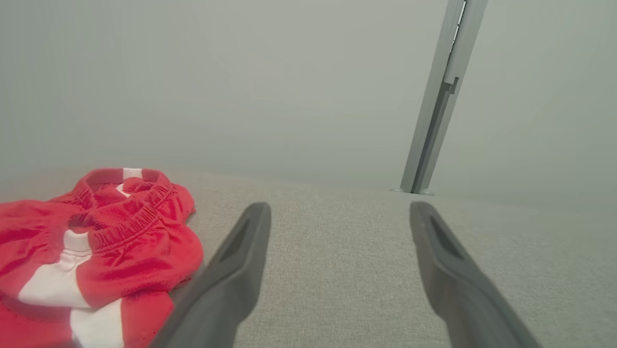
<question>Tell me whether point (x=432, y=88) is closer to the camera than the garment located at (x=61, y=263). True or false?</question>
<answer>False.</answer>
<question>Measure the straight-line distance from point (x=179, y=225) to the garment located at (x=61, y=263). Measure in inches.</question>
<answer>3.3 in.</answer>
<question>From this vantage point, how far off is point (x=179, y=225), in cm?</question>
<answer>30.4 cm.</answer>
